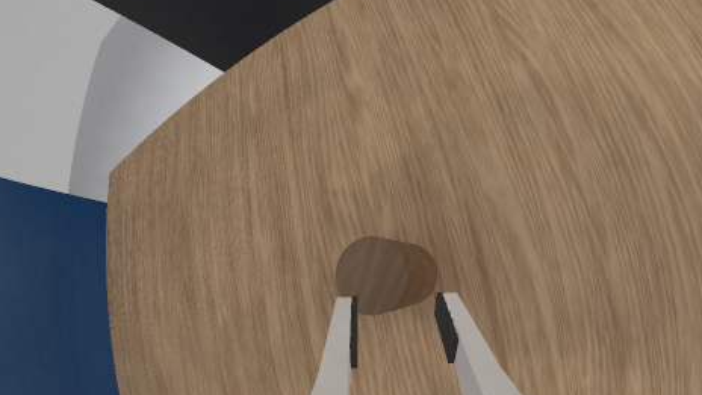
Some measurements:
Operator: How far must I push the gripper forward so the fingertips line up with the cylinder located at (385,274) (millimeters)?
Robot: 23 millimeters
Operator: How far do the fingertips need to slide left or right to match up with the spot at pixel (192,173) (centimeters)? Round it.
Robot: left 15 centimeters
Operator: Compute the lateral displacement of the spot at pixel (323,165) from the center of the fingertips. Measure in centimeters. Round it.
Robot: left 3 centimeters
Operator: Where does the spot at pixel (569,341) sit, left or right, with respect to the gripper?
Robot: right
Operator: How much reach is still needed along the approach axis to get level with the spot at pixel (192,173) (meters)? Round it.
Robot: 0.17 meters
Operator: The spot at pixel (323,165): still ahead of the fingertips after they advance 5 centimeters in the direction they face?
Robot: yes
